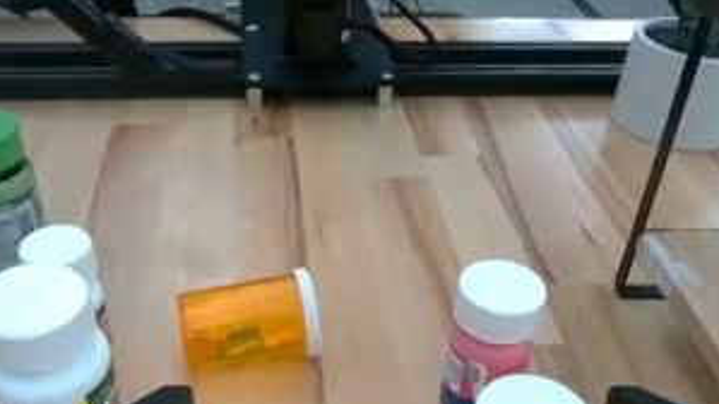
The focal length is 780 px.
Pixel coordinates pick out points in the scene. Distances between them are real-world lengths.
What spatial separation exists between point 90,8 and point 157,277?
0.27 m

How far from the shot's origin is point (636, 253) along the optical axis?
43.9 cm

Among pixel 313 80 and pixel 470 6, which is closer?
pixel 313 80

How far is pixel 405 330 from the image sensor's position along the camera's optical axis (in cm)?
42.4

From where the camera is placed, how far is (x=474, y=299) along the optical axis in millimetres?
331

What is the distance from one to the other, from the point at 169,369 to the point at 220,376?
26mm

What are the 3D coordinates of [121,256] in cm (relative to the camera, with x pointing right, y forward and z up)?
(-14.4, 46.6, -3.3)

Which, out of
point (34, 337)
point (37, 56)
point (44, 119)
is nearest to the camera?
point (34, 337)

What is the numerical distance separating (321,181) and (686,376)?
0.27 meters

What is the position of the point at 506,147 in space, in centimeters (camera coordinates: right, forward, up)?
(11.1, 60.6, 4.0)

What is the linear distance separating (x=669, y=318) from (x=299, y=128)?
1.002ft

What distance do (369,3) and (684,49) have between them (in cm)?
29.2

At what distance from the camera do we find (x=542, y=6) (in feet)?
10.49

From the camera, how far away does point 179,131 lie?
600 mm

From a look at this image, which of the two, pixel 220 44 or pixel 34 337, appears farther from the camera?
pixel 220 44

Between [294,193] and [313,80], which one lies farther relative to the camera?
[313,80]

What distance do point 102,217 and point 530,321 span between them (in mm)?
295

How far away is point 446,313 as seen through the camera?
0.44 meters

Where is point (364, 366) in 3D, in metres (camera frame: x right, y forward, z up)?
(0.002, 0.398, -0.085)

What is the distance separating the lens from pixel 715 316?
37.9 centimetres

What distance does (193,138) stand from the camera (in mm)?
590

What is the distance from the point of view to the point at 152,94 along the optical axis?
64.4cm

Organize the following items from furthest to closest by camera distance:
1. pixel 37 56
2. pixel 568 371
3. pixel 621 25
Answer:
pixel 621 25 → pixel 37 56 → pixel 568 371
